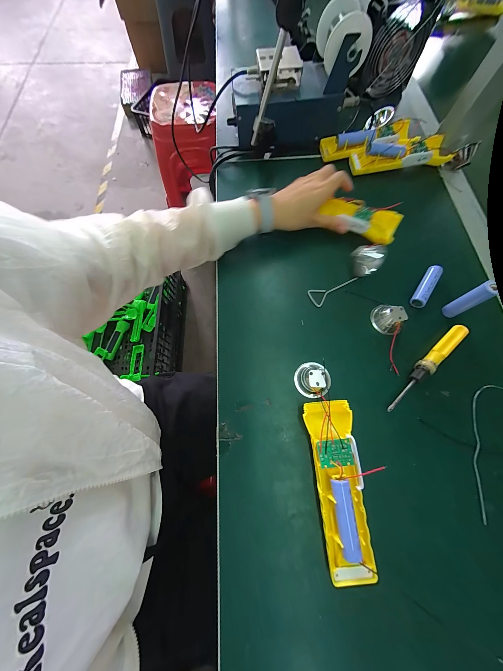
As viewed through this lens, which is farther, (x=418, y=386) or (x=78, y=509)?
(x=418, y=386)

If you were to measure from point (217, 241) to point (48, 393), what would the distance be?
9.57 inches

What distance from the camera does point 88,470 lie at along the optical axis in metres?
0.199

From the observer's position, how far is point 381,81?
45.5 cm

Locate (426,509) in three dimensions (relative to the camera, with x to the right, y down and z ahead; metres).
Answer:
(0.185, 0.184, 0.239)

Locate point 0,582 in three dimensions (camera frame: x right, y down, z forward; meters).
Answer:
(-0.172, 0.169, 0.156)

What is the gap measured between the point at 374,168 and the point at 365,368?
1.169 feet

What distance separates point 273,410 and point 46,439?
0.686ft

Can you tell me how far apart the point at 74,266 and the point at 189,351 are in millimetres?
871

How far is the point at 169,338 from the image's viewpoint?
92.6 centimetres

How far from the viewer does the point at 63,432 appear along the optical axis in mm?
171

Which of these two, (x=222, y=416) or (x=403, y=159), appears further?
(x=403, y=159)

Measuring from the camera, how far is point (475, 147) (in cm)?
37.5

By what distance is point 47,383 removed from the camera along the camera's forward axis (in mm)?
151

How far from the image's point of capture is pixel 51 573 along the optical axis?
18.3cm

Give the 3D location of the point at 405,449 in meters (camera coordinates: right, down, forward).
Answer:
(0.176, 0.130, 0.259)

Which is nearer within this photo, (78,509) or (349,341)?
(78,509)

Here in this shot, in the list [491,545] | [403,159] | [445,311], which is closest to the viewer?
[491,545]

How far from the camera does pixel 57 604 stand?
180 mm

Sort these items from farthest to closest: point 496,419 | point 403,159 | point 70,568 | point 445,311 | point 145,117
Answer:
point 145,117
point 403,159
point 445,311
point 496,419
point 70,568

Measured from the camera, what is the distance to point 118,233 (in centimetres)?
26.2

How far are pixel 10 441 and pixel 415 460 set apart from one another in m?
0.367

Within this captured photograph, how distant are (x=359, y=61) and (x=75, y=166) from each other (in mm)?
1797
